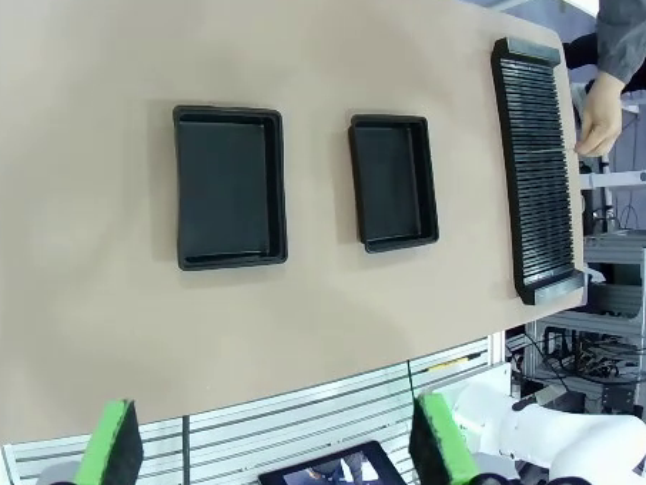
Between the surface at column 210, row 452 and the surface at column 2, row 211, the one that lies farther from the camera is the surface at column 210, row 452.
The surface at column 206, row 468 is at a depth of 76 centimetres.
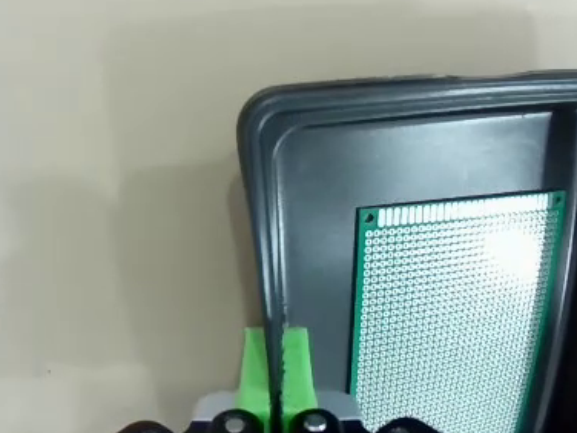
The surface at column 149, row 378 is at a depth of 16 centimetres.
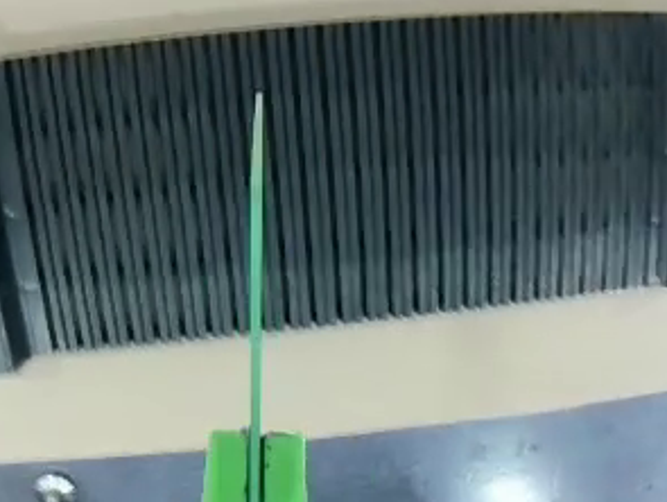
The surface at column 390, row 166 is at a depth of 47 centimetres.
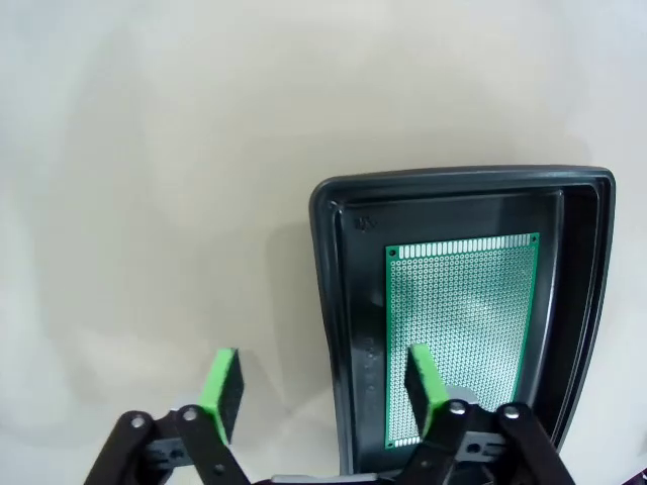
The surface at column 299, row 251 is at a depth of 15 centimetres.
